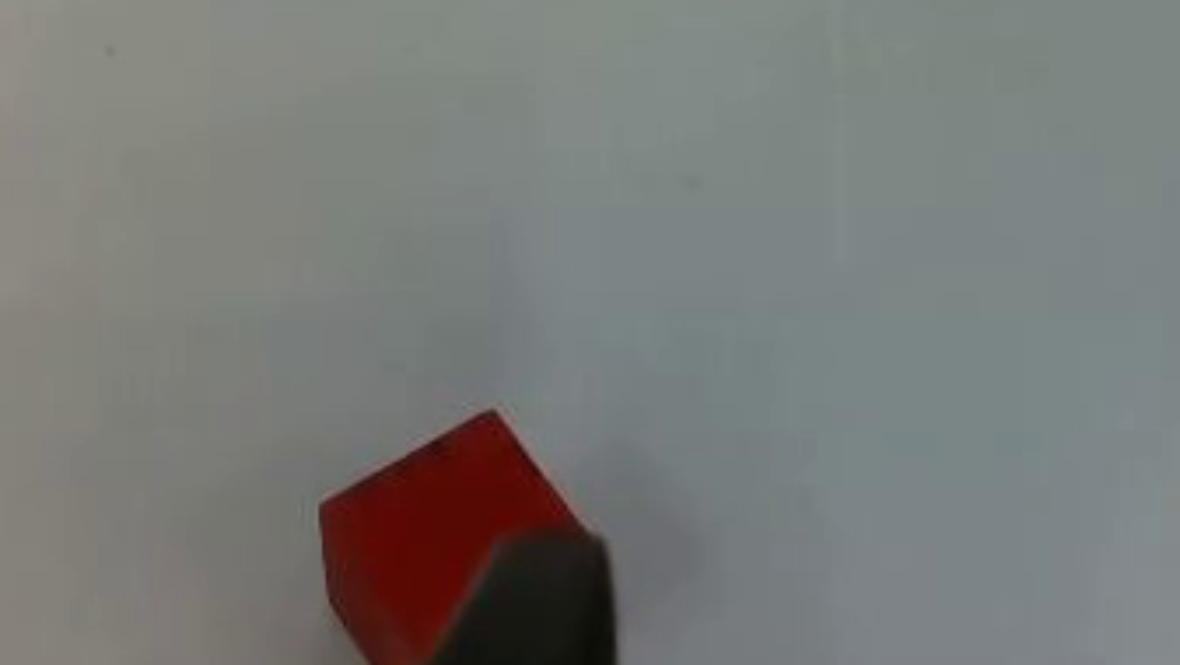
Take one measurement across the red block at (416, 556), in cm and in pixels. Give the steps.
Actual size ≈ 6.1 cm
Edges: (340, 614), (534, 470)
Size in pixels = √((534 − 340)² + (614 − 470)²) = 242 px
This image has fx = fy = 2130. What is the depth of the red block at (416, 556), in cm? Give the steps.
Distance = focal length × actual size / size in pixels = 2130 × 6.1 / 242 = 53.7 cm
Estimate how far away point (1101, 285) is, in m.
0.641
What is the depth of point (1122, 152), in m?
0.677
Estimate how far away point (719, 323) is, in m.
0.620
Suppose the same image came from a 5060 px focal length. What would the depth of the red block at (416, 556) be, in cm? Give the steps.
Distance = focal length × actual size / size in pixels = 5060 × 6.1 / 242 = 127.5 cm
